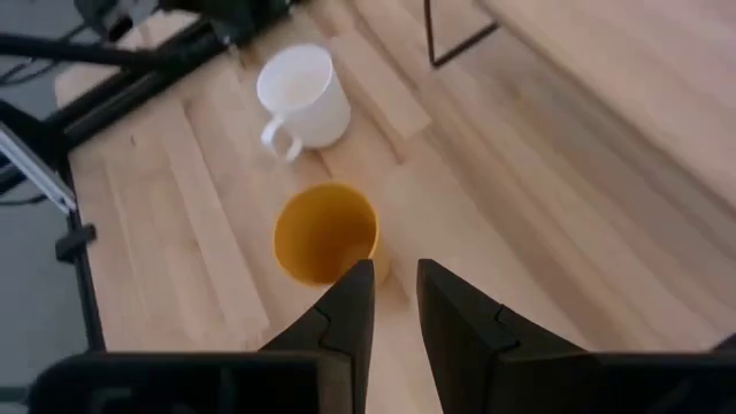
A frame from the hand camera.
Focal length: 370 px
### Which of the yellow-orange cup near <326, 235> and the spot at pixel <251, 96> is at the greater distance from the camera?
The spot at pixel <251, 96>

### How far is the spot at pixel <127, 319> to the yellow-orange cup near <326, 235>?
28.0 cm

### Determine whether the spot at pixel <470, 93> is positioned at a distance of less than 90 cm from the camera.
Yes

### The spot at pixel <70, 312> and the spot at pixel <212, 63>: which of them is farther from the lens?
The spot at pixel <212, 63>

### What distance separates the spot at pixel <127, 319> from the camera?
44.0 cm

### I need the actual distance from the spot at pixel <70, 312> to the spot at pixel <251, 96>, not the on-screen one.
36.1 cm

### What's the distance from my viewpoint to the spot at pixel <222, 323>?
40.9 cm

